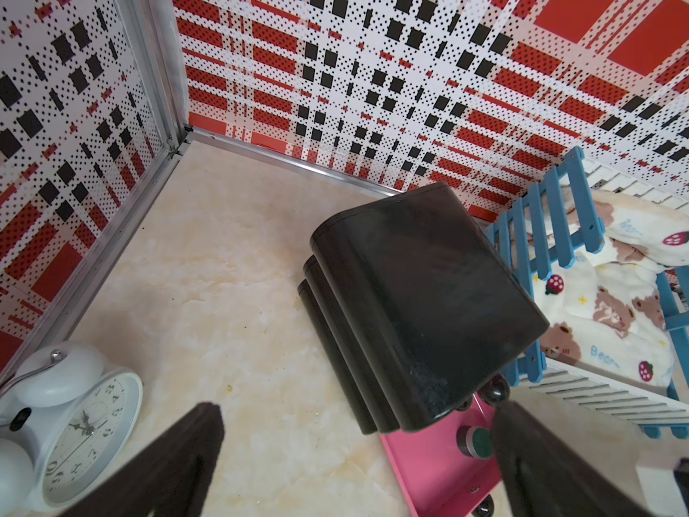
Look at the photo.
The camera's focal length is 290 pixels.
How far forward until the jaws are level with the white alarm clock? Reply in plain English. Looks like 8.3 centimeters.
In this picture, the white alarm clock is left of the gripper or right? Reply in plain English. It's left for the white alarm clock.
